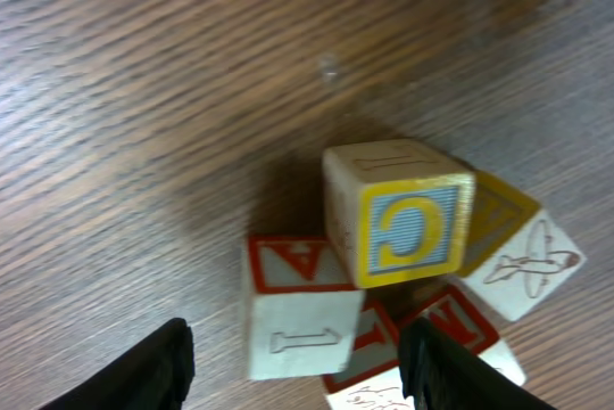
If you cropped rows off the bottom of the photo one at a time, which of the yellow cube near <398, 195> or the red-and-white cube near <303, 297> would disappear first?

The red-and-white cube

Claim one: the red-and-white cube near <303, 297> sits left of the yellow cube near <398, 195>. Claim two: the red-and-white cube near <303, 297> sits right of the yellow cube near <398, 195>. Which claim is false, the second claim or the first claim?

The second claim

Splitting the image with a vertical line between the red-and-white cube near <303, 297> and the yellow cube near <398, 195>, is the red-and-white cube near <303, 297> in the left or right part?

Left

